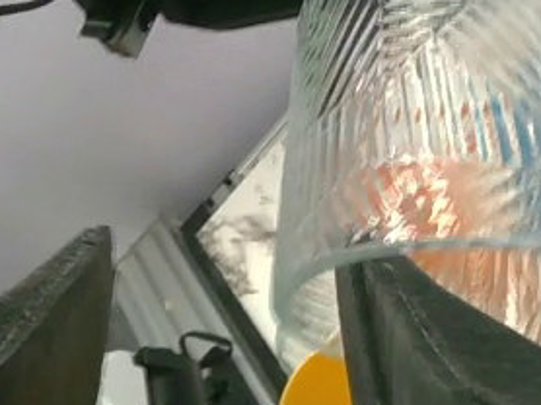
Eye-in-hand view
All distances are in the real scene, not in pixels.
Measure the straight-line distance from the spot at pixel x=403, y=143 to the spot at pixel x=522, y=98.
2.0 cm
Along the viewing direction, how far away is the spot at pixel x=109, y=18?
21.1 cm
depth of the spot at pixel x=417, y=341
8.9 cm
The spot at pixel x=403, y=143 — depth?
11.6 cm
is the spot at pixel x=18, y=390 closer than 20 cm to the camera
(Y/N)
Y
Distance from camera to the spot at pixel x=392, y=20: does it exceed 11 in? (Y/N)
N
